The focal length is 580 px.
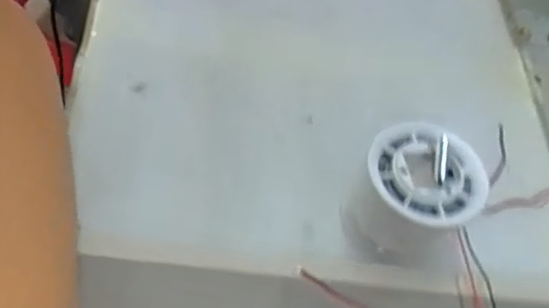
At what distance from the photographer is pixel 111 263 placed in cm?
28.0

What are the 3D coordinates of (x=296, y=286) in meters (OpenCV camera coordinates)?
(0.009, 0.067, 0.295)

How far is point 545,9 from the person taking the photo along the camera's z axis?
46.1 cm

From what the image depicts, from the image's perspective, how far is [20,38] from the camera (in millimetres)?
296

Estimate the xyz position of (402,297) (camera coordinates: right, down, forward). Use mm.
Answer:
(64, 75, 312)

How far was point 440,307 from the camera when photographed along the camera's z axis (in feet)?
1.028

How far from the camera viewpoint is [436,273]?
319 millimetres

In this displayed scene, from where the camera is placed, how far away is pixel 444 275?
0.320m

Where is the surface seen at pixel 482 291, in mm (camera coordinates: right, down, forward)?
(106, 73, 321)

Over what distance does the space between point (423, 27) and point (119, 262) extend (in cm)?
34.2

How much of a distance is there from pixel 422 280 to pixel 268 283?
0.082 m

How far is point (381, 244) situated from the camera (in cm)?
32.3

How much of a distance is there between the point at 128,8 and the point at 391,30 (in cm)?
23.2

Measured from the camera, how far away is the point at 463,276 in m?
0.321

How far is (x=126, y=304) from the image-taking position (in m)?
0.267
